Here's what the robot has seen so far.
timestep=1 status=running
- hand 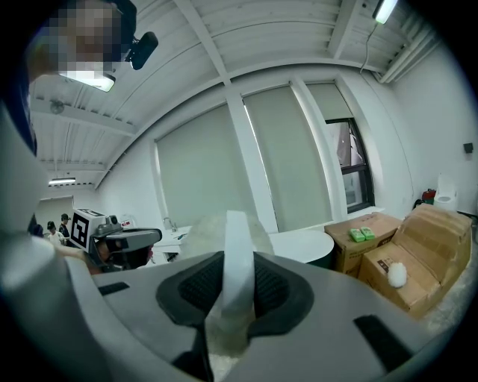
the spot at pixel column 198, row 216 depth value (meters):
1.61
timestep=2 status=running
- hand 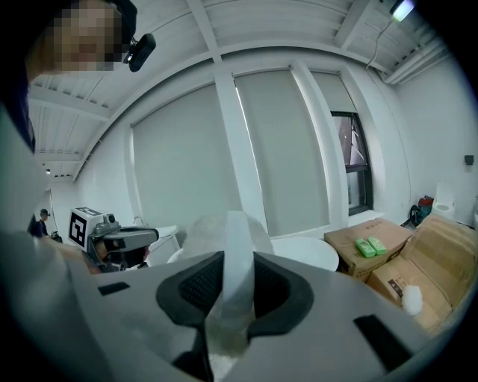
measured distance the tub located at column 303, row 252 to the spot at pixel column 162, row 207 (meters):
1.61
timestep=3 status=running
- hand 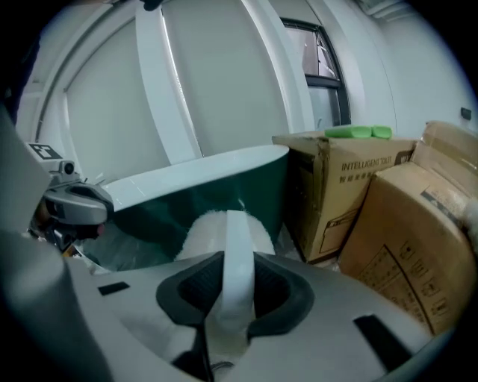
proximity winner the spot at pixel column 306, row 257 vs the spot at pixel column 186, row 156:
spot at pixel column 306, row 257
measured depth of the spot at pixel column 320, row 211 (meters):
0.27
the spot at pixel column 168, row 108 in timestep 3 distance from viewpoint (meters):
0.58
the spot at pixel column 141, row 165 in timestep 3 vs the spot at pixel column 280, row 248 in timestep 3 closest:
spot at pixel column 280, row 248 in timestep 3
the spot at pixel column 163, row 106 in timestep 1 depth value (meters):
1.29
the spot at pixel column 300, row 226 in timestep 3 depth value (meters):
0.41
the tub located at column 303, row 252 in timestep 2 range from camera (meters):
0.75
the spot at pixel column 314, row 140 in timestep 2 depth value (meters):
1.04
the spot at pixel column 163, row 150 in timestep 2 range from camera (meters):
1.21
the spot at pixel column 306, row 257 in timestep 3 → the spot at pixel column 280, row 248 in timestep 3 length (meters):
0.15
